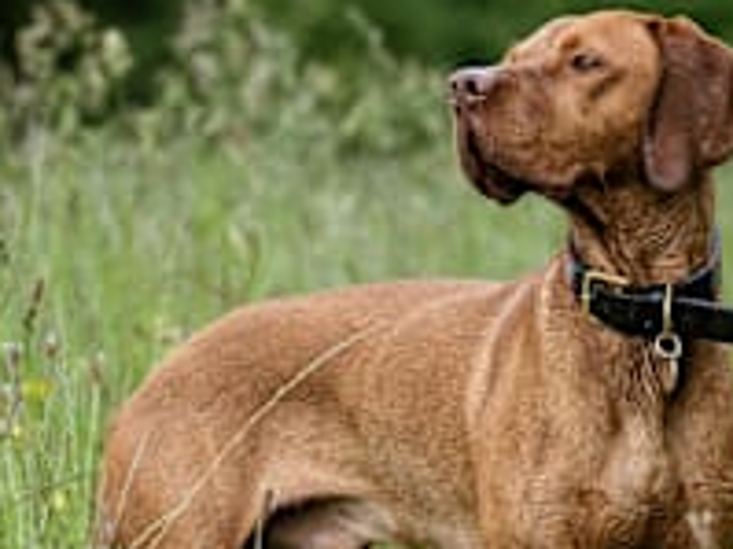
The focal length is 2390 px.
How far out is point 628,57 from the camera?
4656mm

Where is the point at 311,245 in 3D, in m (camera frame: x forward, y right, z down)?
(7.25, -0.17, -0.09)

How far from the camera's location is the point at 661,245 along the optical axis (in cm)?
476

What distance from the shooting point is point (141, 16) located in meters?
26.2

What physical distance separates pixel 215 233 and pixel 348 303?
6.83ft

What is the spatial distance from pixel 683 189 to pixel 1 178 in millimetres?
3219

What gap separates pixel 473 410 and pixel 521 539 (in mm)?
371

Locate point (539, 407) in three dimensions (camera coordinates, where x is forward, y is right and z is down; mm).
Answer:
(4726, 343, 263)

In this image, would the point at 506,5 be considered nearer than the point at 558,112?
No

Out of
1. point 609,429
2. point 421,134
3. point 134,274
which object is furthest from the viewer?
point 421,134

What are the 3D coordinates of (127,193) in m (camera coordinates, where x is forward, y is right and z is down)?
(7.08, -0.71, -0.24)

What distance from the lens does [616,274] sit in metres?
4.75

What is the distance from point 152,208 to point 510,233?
1.31m

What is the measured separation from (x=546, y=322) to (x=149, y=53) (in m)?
19.9

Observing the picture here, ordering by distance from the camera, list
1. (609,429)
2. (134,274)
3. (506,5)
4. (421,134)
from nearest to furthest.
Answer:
(609,429), (134,274), (421,134), (506,5)

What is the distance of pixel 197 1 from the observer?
7.58m

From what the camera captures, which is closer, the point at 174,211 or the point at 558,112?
the point at 558,112

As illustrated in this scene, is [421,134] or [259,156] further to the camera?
[421,134]

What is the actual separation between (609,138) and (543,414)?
559mm

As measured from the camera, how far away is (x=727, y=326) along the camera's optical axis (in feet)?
15.2

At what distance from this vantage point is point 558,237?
26.4 ft

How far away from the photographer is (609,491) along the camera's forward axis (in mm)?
4603

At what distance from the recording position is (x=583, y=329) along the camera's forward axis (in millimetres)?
4733
